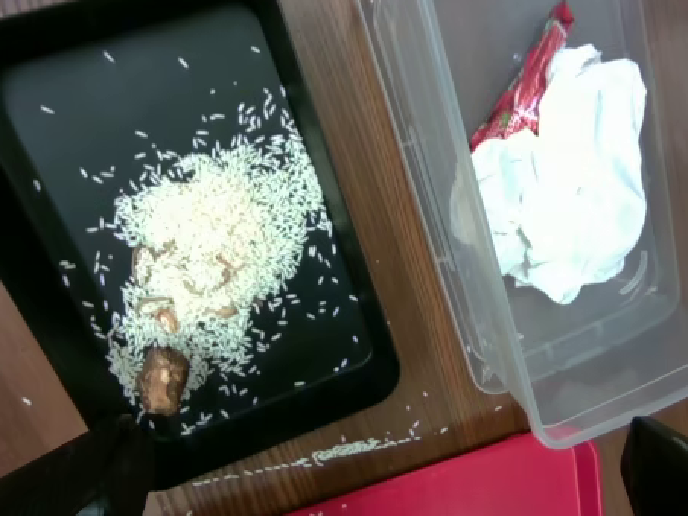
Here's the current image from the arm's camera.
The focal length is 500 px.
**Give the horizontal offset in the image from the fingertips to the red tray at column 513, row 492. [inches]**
Close to 4.3 in right.

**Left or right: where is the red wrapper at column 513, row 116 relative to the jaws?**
My answer: right.

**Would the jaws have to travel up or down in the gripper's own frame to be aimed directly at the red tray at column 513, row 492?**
Move the gripper down.

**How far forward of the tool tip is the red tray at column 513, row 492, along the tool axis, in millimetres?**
223 mm or so.

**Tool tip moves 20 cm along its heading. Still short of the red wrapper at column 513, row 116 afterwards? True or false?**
True

